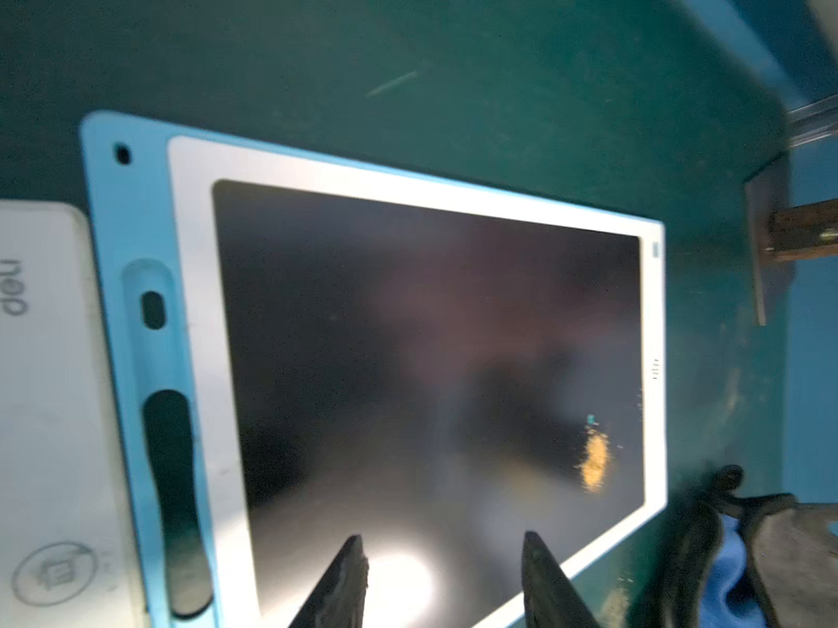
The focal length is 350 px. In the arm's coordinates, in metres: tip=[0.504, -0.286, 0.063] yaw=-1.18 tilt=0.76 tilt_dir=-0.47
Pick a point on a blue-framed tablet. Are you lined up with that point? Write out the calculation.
Blue-framed tablet: pixel (395, 338)
Where the gripper would land if lowered vertically: (377, 481)
Gap right in the image: about 0.007 m
Gap up in the image: about 0.049 m
Image right, in the arm's axes = (cos(yaw), sin(yaw)) = (cos(-1.18), sin(-1.18)) = (0.381, -0.925)
Image up, in the arm's axes = (-sin(yaw), cos(yaw)) = (0.925, 0.381)
Move = gap right * image right + gap up * image up = 0.007 * (0.381, -0.925) + 0.049 * (0.925, 0.381) = (0.048, 0.012) m
Target = tip + move = (0.504, -0.286) + (0.048, 0.012) = (0.552, -0.274) m
Length of the move = sqrt(0.048^2 + 0.012^2) = 0.049 m
Lined up (within 0.02 m)? 0.049 >= 0.02, so no
